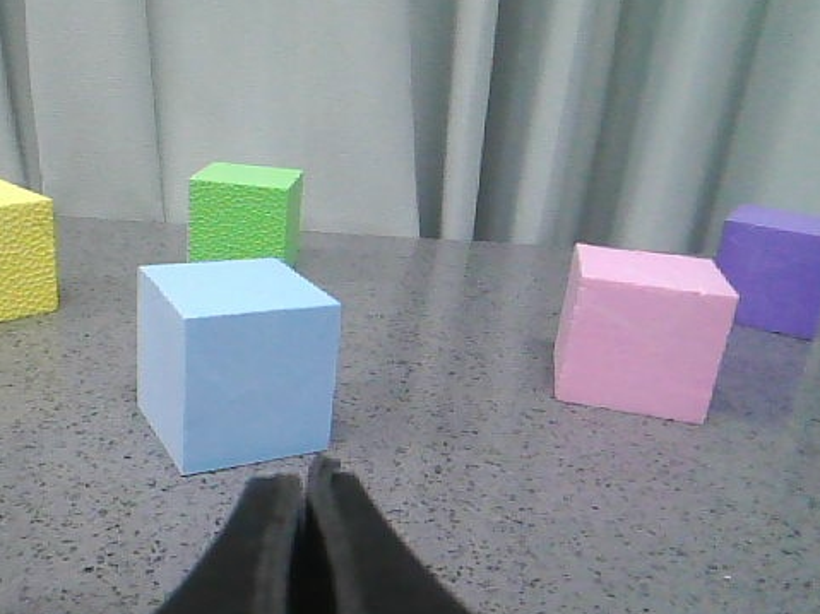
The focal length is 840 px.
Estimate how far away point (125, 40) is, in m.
0.599
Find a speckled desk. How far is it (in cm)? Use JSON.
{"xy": [473, 510], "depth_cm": 29.3}
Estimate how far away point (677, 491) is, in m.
0.314
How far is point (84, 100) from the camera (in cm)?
61.1
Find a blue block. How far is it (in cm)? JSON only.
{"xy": [238, 361], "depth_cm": 29.3}
